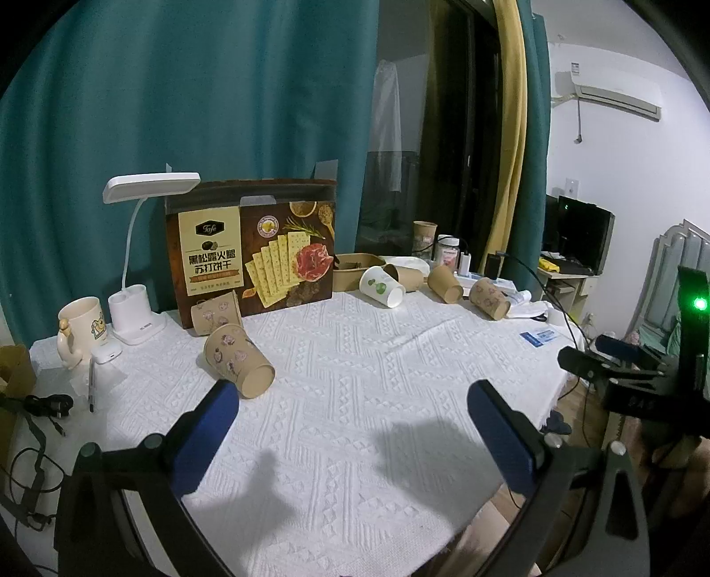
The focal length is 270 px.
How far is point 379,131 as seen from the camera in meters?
1.36

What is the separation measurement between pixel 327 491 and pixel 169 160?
59.1cm

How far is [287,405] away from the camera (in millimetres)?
319

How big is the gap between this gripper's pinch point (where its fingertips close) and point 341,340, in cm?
33.6

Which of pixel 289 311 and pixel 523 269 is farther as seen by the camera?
pixel 523 269

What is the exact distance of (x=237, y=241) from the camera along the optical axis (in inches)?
17.50

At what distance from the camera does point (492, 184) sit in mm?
1034

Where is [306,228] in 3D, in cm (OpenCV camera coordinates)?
(-8.8, -14.4, 51.2)

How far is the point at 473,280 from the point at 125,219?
85.2cm

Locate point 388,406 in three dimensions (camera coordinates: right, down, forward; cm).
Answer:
(4.8, 13.3, 33.1)

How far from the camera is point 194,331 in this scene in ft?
1.44

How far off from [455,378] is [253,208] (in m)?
0.44

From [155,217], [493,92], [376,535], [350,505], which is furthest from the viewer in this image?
[493,92]

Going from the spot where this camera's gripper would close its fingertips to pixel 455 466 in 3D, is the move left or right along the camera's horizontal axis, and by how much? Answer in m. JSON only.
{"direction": "right", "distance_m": 0.115}

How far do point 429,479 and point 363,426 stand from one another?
0.10 m

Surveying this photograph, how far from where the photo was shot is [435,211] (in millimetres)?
1300

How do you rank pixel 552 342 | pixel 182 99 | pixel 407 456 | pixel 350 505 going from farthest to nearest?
pixel 552 342, pixel 182 99, pixel 407 456, pixel 350 505

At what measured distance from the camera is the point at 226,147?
0.45m

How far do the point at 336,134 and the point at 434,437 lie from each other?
615 mm

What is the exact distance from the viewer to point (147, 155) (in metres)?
0.35

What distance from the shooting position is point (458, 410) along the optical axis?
0.32 m

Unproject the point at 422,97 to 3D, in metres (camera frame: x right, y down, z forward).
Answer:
(0.384, -1.116, 1.137)

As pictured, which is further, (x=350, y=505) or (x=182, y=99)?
(x=182, y=99)

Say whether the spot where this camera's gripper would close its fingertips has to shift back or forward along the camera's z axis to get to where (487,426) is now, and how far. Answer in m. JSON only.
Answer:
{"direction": "back", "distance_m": 0.043}

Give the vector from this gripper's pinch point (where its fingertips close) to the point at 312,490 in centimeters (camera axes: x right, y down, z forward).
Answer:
(-3.8, 14.6, 8.5)

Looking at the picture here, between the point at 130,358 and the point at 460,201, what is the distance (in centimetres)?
134.6

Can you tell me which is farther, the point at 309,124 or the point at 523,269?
the point at 523,269
